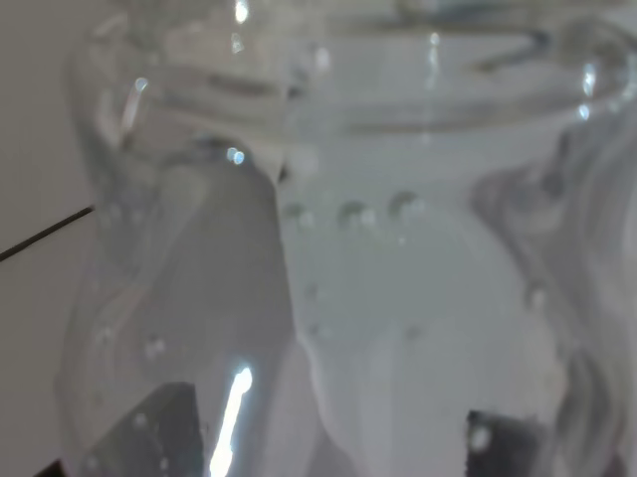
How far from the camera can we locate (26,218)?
32.7 centimetres

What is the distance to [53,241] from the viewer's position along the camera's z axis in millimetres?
329
